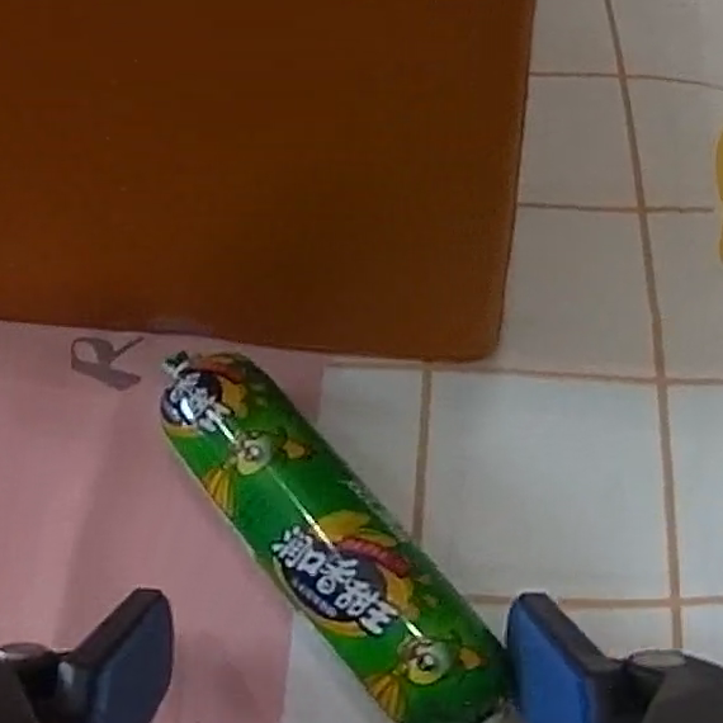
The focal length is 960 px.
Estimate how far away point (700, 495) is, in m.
0.177
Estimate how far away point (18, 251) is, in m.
0.186
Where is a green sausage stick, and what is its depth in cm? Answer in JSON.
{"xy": [401, 628], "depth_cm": 14.6}
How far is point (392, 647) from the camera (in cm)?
14.6
